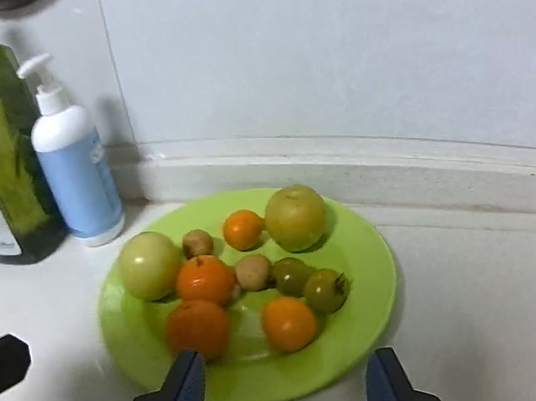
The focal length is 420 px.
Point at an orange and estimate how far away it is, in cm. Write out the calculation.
Position in the image: (288, 322)
Edges: (276, 298), (301, 348)
Span in the image = √((301 − 276)² + (348 − 298)²) = 56 px
Actual span ≈ 3.4 cm
Depth = focal length × actual span / span in the image = 420 × 3.4 / 56 = 25.5 cm
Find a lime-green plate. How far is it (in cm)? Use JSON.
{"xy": [251, 377], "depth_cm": 24.2}
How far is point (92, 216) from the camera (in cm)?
35.2
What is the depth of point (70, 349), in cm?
28.1
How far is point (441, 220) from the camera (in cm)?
35.9
